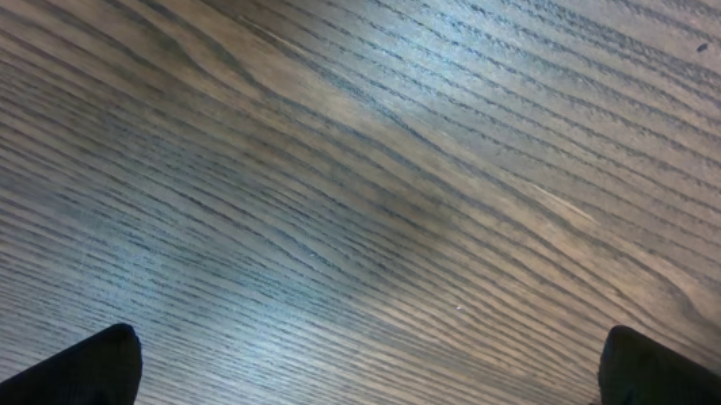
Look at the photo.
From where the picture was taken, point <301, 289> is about 16.0 cm away.
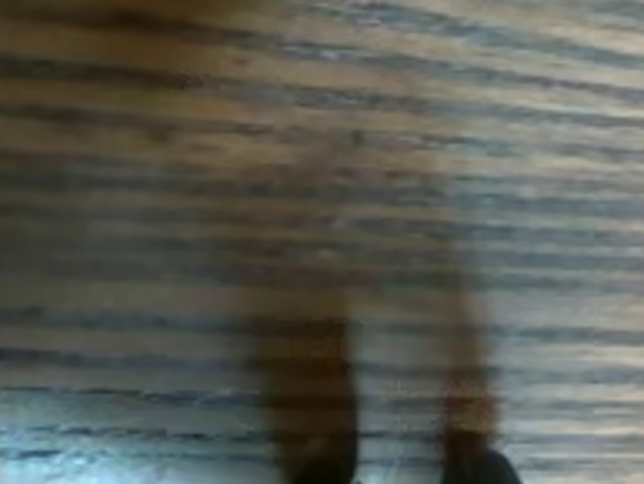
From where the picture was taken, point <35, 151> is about 7.7 cm away.
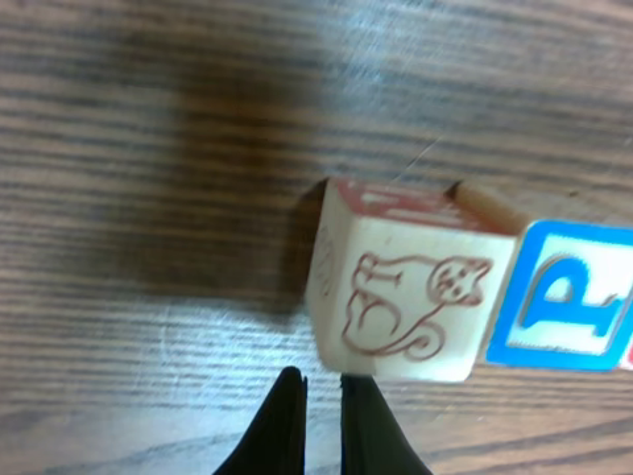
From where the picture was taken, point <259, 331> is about 10.8 cm away.
